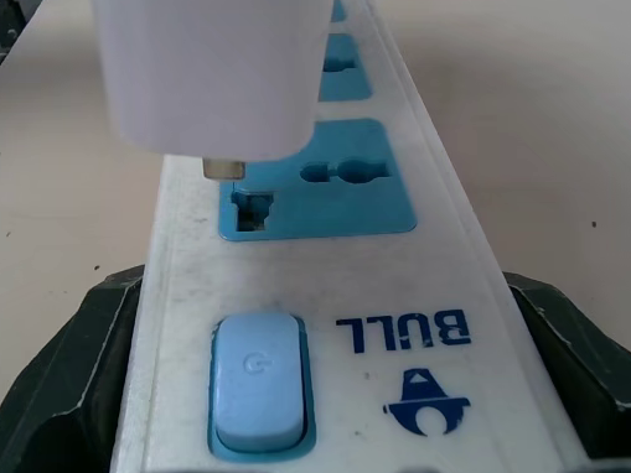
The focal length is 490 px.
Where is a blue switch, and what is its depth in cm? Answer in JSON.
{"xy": [254, 380], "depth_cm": 6.3}
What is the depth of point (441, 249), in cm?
7.6
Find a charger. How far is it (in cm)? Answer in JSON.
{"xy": [211, 34], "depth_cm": 5.5}
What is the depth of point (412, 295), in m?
0.071
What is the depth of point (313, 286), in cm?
7.3
